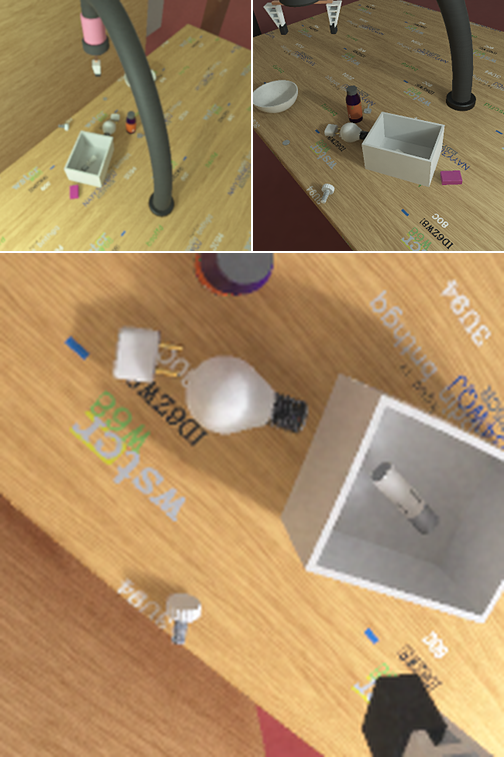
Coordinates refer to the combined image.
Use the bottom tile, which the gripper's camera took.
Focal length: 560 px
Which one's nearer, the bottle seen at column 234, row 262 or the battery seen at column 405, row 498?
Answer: Should be the bottle.
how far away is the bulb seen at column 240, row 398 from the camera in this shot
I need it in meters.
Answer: I'd say 0.362 m.
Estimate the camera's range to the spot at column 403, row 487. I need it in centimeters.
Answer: That's 43.8 cm.
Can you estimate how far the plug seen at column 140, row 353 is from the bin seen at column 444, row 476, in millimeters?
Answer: 269 mm
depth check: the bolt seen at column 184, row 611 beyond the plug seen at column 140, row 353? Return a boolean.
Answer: True
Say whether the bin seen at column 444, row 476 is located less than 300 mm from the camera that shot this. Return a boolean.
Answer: False
